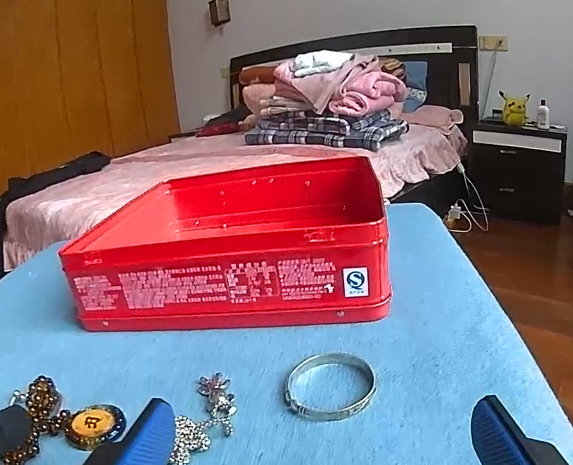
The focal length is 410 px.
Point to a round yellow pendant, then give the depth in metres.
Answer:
[93,424], 0.185 metres

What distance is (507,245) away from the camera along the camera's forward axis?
1.54 m

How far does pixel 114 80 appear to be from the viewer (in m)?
3.21

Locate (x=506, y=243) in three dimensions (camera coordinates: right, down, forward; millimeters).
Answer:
(930, 25, 1560)

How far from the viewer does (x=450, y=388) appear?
0.18 metres

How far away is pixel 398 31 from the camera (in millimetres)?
2225

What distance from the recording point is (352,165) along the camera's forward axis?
0.44 meters

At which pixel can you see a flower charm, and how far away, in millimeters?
(215,386), 209 millimeters

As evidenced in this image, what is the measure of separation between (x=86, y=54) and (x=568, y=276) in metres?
3.64

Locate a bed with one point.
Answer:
(146, 167)

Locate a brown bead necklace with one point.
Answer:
(20, 460)

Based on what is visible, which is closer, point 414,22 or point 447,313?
point 447,313

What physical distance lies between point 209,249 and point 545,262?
4.987 feet

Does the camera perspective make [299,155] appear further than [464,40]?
No

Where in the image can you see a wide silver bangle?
(331, 386)

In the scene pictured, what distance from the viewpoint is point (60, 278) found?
41.9 centimetres

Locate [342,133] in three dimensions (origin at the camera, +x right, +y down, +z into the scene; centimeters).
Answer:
(19.0, -35.2, 140.0)

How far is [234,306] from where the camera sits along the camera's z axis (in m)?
0.26

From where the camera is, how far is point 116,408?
0.20 m

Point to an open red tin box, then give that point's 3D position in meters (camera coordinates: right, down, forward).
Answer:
[229, 281], at (-0.036, 0.031, 0.258)

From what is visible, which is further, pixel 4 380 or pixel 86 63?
pixel 86 63

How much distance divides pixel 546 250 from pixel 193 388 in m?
1.66

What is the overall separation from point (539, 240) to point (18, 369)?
185.1 centimetres
